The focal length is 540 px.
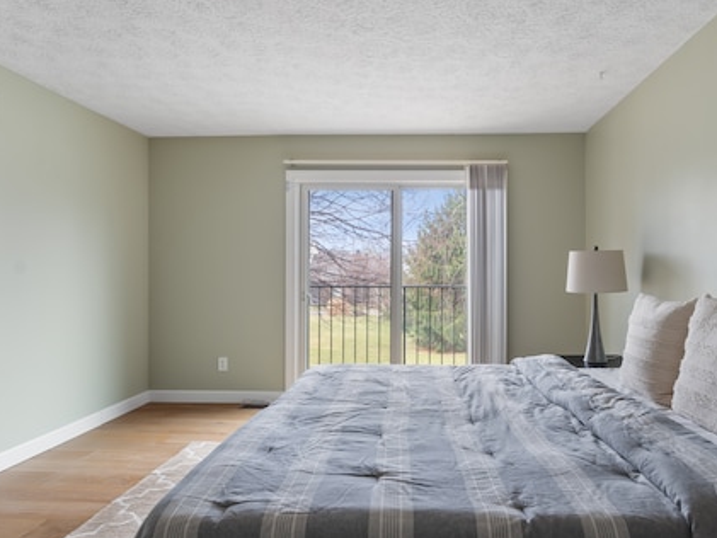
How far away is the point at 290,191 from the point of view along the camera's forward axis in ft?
16.0

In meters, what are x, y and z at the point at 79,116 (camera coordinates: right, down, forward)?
(-2.05, -1.13, 4.19)

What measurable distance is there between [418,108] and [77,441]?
3416 millimetres

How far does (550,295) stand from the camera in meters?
4.62

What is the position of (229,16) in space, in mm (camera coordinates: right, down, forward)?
(-614, -1217, 2665)

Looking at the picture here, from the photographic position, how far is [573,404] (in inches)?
76.3

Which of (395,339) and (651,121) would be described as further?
(395,339)

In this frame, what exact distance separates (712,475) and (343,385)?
1.66 m

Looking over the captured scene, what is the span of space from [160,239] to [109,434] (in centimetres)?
177

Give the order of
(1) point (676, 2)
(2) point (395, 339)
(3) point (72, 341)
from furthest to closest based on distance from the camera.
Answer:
(2) point (395, 339), (3) point (72, 341), (1) point (676, 2)

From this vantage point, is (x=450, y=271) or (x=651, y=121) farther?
(x=450, y=271)

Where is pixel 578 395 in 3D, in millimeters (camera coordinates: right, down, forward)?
(828, 477, 1973)

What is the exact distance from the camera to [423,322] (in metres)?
4.83

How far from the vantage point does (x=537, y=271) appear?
15.2 ft

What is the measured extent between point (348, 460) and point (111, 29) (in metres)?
2.50

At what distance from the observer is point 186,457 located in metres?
3.58

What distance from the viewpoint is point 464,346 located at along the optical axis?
4.76 meters

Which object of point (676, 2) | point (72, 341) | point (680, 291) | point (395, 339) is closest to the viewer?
point (676, 2)

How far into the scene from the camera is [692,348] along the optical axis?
191 cm

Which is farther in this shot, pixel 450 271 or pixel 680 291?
pixel 450 271

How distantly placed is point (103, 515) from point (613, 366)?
2.96 m

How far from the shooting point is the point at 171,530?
1253 mm

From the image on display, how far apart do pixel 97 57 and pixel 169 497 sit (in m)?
2.77
